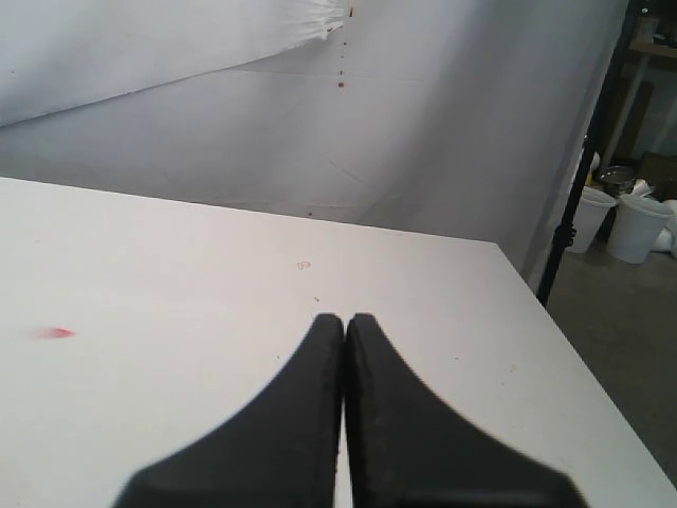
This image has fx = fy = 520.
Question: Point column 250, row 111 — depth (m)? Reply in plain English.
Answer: Close to 0.918 m.

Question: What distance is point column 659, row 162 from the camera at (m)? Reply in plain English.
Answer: Looks like 3.104 m.

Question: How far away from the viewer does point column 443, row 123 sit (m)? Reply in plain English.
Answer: Around 0.960 m.

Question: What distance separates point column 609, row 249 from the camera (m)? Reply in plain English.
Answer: It's roughly 2.551 m from the lens.

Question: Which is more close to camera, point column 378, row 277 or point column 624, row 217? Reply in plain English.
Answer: The nearer one is point column 378, row 277.

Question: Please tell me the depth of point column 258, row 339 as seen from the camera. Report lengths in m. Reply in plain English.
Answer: Looks like 0.458 m.

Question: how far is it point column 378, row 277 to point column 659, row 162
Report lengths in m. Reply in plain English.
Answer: roughly 3.152 m

